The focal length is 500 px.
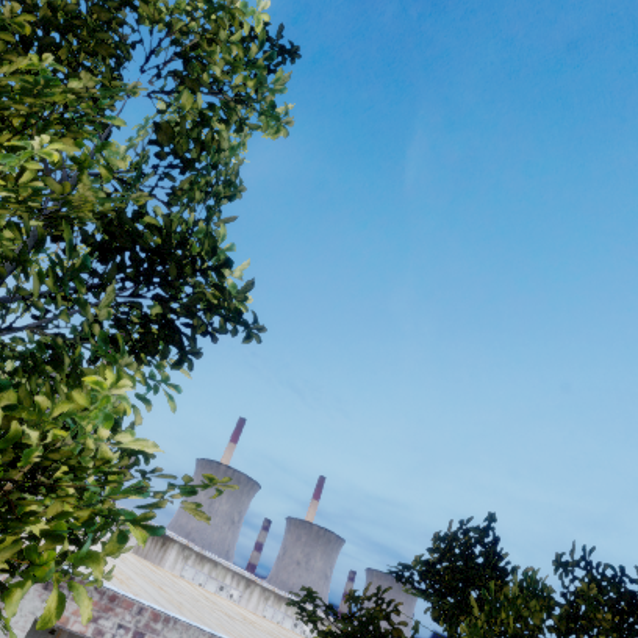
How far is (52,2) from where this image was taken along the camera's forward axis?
13.3 feet

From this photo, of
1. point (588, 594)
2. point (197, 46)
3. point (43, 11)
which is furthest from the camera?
point (588, 594)

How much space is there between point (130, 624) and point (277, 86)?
8.96 m

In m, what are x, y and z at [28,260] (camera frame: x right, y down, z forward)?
(-2.22, -0.45, 3.54)

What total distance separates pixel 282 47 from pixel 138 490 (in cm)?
610

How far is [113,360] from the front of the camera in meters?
3.40

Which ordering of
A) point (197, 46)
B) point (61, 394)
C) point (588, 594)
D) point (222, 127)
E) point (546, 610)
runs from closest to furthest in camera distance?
point (61, 394) < point (197, 46) < point (222, 127) < point (588, 594) < point (546, 610)

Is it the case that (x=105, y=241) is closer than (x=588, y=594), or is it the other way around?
(x=105, y=241)

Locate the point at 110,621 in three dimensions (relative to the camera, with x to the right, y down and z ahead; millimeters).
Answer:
(-3589, 5125, 8268)

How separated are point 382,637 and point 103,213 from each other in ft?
21.9

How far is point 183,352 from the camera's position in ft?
15.1

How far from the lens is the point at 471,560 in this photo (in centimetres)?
820

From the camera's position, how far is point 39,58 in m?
4.39

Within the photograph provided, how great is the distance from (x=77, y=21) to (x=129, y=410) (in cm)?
369

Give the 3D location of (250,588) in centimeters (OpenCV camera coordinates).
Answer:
(-519, 1944, 3652)

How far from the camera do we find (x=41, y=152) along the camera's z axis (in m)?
3.06

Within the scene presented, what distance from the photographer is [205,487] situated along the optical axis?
2.18 meters

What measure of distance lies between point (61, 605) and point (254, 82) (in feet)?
18.2

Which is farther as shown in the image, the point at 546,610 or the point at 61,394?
the point at 546,610

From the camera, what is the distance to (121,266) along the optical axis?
4.36 m

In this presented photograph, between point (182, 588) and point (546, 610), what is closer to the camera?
point (546, 610)

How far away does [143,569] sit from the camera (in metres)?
12.4

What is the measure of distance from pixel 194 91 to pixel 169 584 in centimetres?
1206
